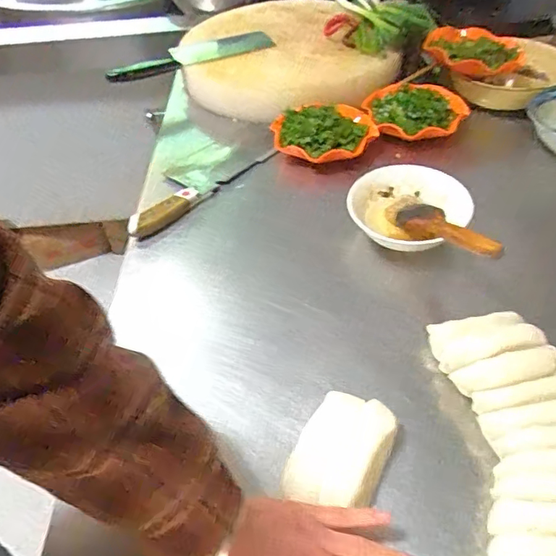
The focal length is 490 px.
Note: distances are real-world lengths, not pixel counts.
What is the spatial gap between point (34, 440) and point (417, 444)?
12.39 inches

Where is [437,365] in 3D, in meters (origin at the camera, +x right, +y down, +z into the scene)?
(0.157, 0.086, 0.480)

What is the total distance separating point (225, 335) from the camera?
53.1cm

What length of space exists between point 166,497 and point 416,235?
15.63 inches

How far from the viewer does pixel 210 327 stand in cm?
54.2

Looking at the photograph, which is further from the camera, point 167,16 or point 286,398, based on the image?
point 167,16

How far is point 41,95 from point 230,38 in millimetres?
731

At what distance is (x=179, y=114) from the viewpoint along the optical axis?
0.936 m

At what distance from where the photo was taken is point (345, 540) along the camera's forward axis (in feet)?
1.148

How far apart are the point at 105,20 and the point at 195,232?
3.083 feet

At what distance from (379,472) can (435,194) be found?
373 millimetres

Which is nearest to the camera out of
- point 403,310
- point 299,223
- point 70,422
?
point 70,422

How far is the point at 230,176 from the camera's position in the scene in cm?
72.1

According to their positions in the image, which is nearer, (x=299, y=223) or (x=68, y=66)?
(x=299, y=223)

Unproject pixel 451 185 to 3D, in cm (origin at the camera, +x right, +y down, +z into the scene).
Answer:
(22.1, -11.9, 62.2)

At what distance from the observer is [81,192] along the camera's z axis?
157.3 centimetres

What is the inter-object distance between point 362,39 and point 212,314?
655 millimetres

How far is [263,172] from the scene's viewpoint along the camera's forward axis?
0.729 meters

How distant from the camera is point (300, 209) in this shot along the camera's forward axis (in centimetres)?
66.7

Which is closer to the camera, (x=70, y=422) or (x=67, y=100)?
(x=70, y=422)

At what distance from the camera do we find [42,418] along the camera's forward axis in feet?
0.918

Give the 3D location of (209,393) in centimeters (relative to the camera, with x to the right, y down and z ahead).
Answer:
(-6.7, 11.3, 47.6)

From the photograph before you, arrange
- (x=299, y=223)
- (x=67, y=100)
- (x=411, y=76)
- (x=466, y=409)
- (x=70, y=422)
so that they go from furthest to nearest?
1. (x=67, y=100)
2. (x=411, y=76)
3. (x=299, y=223)
4. (x=466, y=409)
5. (x=70, y=422)
